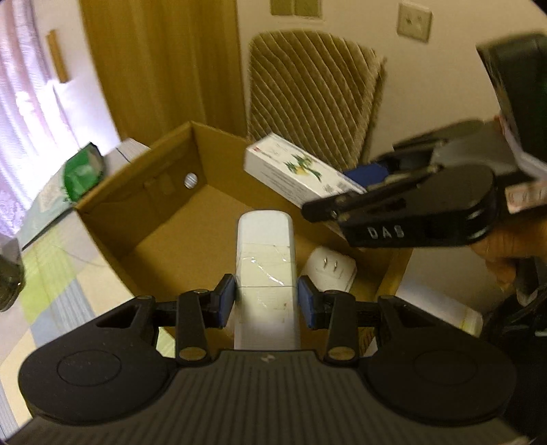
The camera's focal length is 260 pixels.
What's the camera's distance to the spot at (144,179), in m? 0.320 m
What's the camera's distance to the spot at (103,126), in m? 0.607 m
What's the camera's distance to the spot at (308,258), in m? 0.339 m
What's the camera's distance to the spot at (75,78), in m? 0.543 m
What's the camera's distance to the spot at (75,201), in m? 0.415 m
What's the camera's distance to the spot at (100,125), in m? 0.624 m
